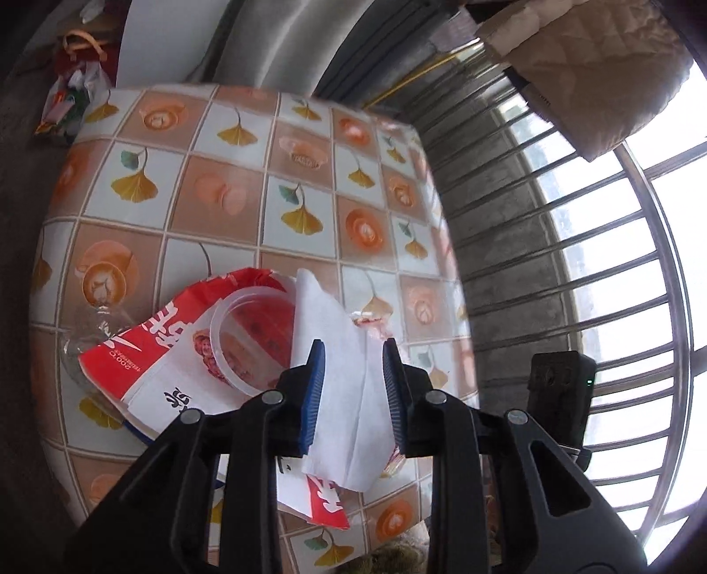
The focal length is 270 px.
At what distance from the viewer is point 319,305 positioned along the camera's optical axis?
20.5 centimetres

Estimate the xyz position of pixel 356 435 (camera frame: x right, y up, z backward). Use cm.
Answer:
(0.2, -11.0, -17.0)

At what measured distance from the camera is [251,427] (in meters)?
0.066

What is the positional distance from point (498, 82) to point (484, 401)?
5.115 feet

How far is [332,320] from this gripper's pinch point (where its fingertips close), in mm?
81

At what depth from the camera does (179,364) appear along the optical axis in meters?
0.149

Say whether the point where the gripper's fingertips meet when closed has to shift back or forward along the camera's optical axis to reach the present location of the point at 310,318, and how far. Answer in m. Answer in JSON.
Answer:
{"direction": "forward", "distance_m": 0.060}

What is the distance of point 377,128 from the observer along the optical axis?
0.464 meters

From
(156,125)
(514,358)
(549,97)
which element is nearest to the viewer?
(156,125)

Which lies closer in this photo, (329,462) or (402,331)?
(329,462)

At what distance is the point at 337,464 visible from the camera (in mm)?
142

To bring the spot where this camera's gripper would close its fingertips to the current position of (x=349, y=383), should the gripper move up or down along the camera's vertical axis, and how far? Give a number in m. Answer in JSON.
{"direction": "down", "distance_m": 0.041}

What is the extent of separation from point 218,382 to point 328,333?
0.301ft

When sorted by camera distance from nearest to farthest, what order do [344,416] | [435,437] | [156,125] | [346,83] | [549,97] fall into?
[435,437] → [344,416] → [156,125] → [549,97] → [346,83]

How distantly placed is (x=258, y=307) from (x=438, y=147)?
54.79 inches

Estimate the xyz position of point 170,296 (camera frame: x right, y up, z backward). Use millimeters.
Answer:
(-155, -12, -190)

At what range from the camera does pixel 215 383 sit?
0.550 feet

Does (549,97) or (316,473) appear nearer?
(316,473)

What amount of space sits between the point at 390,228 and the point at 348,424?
0.948ft

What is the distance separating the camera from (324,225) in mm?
317

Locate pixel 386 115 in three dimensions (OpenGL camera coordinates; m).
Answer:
(0.164, 0.853, -1.197)

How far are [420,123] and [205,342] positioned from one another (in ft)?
5.247

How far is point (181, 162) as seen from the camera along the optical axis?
22.1 cm

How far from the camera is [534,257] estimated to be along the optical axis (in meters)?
0.914

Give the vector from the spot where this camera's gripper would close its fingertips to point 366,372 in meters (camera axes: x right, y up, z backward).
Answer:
(0.011, -0.040, -0.083)

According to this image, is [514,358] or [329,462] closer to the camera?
[329,462]

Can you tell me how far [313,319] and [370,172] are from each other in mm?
294
